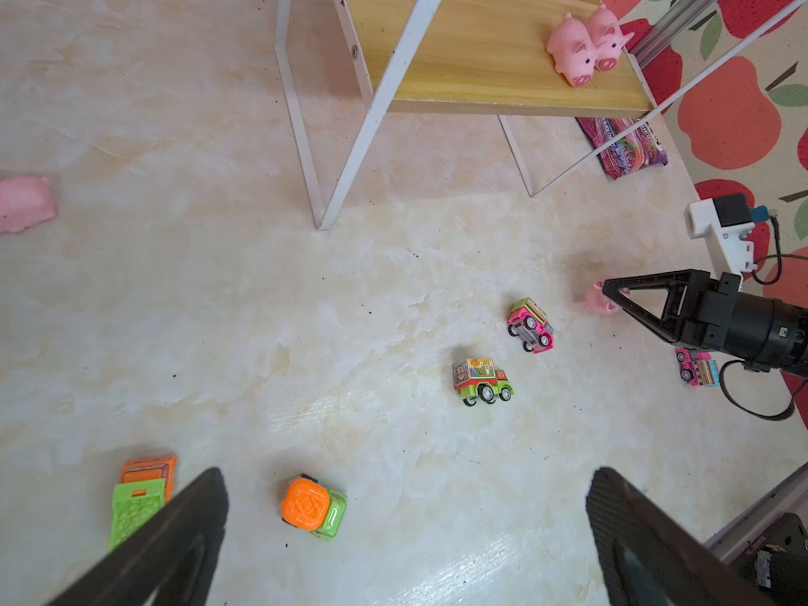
(1) If the goal is to get the pig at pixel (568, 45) farther from the photo's vertical midline, should I tap its right or left side?
Solution: Left
(2) If this photo were flipped upside down, would the green-and-orange car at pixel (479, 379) appear above the pig?
Solution: Yes
